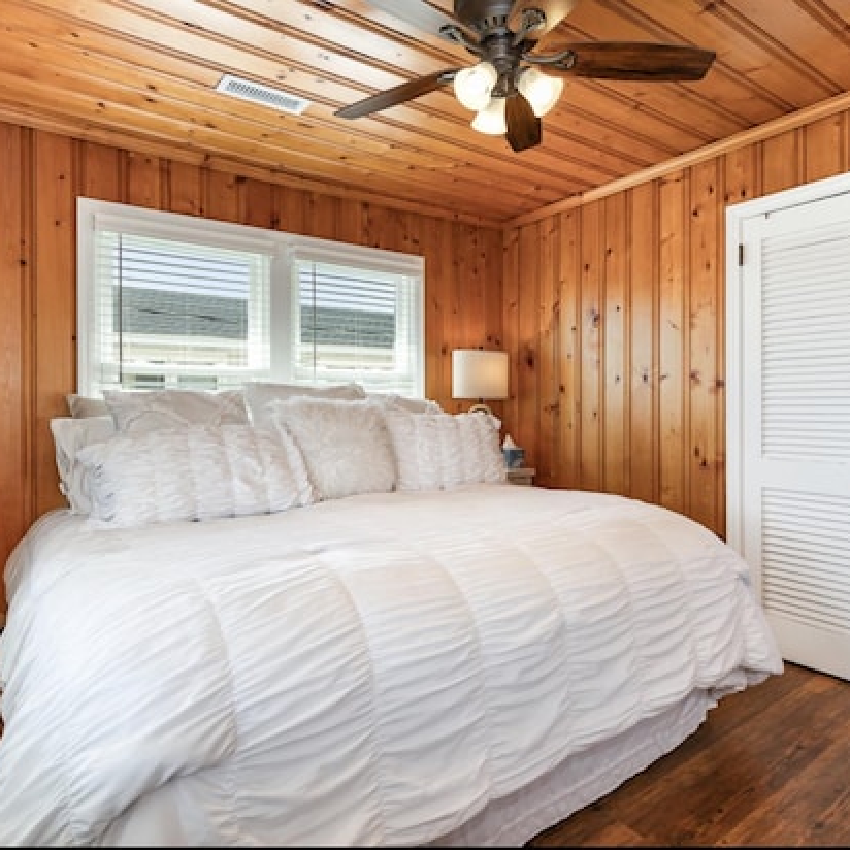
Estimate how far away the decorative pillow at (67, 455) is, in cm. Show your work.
Opposite edges: (67, 416), (83, 512)
True size: about 39.1 cm
Size in pixels = sqrt((83 - 67)^2 + (512 - 416)^2) = 97 px
Focal length: about 650 px
Distance from the camera = focal length * true size / size in pixels = 650 * 39.1 / 97 = 262.0 cm
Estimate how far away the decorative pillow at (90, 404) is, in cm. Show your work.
Opposite edges: (67, 406), (107, 406)
True size: about 17.4 cm
Size in pixels = 107 - 67 = 40 px
Distance from the camera = focal length * true size / size in pixels = 650 * 17.4 / 40 = 282.7 cm
